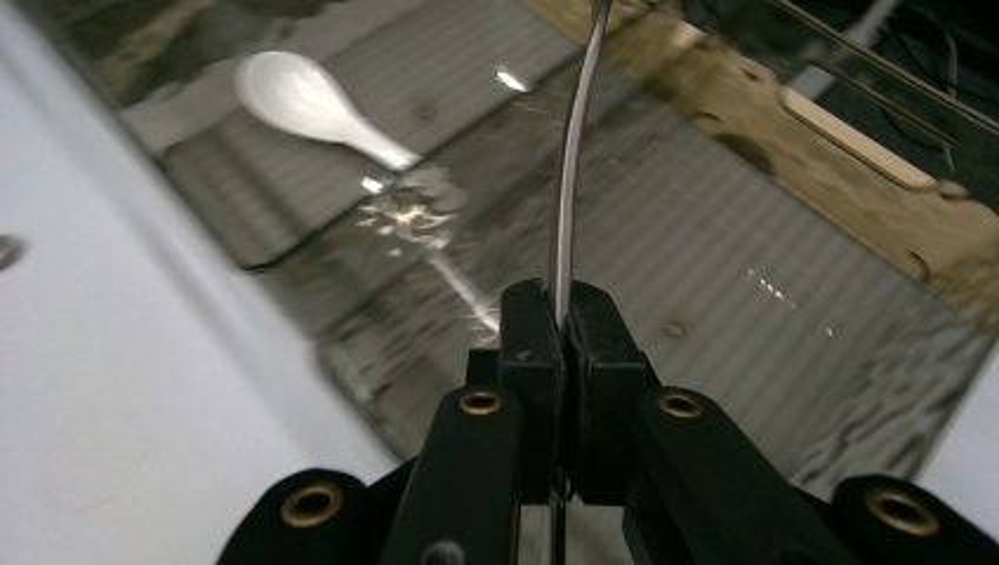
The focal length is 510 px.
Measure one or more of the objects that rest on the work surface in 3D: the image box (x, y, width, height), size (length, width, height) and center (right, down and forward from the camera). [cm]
white plastic spoon: [236, 52, 183, 118]; [10.3, 4.1, 2.2]; [-9.1, -9.2, 27.8] cm

